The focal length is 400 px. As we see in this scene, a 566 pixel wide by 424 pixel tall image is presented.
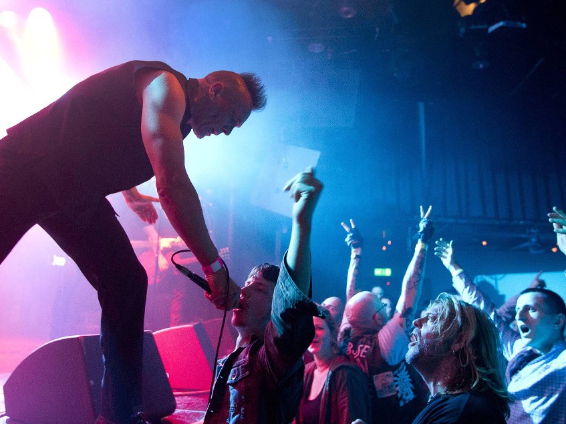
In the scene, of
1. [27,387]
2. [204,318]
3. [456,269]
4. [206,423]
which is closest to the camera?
[206,423]

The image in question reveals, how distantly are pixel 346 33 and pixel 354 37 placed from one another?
158mm

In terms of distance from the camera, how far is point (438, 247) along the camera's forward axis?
12.2 ft

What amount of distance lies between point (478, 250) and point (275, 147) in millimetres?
7472

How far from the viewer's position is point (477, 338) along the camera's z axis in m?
1.71

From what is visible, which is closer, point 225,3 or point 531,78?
point 225,3

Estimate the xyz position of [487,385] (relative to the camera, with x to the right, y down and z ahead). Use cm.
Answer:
(80, 68, 156)

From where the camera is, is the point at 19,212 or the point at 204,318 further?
the point at 204,318

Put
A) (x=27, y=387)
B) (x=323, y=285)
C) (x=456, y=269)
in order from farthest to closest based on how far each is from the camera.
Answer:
(x=323, y=285) → (x=456, y=269) → (x=27, y=387)

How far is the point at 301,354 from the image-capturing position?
3.61ft

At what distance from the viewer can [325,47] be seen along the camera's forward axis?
21.3ft

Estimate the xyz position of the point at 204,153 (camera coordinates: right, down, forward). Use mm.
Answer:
(-1429, -1055, 7335)

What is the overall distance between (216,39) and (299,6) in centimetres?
128

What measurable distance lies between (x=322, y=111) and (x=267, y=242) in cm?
279

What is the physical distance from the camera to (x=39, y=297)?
449 inches

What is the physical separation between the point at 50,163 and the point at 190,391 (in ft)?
7.32

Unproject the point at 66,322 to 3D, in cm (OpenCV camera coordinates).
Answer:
(-463, 236, 868)

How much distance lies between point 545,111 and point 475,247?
3.94 metres

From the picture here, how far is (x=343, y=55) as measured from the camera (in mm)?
6738

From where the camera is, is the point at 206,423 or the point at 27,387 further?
the point at 27,387

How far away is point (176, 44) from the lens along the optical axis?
18.8 ft

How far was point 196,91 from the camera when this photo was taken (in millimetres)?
1629

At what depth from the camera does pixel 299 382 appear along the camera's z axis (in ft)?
4.24
